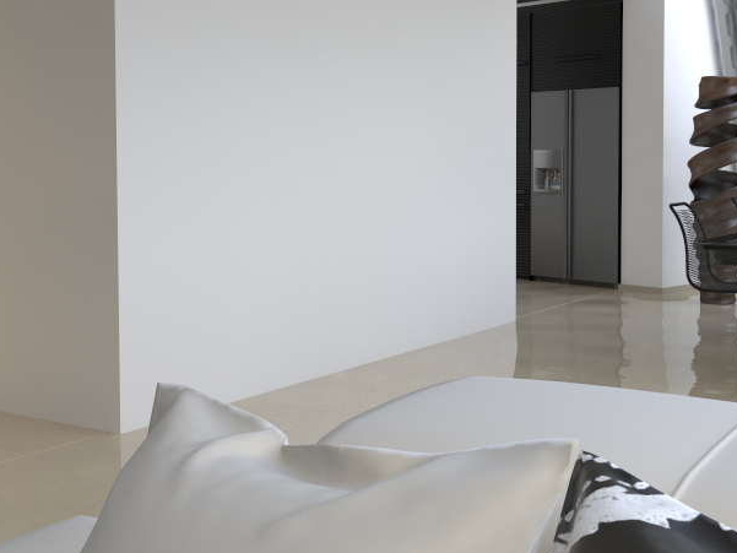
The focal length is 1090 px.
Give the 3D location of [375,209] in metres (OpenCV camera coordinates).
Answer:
(0.04, -0.39, 6.27)

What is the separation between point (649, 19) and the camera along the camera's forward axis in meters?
9.19

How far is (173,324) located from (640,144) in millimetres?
5654

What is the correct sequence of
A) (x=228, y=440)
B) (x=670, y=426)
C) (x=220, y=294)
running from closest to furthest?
1. (x=228, y=440)
2. (x=670, y=426)
3. (x=220, y=294)

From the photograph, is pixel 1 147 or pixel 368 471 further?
pixel 1 147

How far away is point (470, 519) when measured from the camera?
813mm

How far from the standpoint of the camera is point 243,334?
5.36 meters

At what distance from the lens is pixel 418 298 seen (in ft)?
22.1

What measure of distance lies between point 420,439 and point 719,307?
770cm

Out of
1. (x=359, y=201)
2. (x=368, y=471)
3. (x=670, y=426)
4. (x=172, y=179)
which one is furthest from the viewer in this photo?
(x=359, y=201)

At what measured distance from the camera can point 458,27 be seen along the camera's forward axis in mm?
6952

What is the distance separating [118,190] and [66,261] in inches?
17.7

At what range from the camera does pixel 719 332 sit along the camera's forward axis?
7297mm

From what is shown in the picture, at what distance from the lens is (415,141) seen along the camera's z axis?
21.6ft

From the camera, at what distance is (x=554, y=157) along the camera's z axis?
10041 millimetres

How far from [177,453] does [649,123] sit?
8756 mm

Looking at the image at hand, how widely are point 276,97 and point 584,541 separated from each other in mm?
4772

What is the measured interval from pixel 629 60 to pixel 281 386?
206 inches

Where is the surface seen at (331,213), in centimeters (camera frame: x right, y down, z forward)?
(-20, -34, 591)

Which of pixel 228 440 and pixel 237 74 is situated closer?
pixel 228 440

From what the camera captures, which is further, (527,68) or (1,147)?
(527,68)

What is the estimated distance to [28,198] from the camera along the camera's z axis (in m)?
4.93

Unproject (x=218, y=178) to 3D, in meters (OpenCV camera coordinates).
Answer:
(-0.71, -0.46, 5.14)
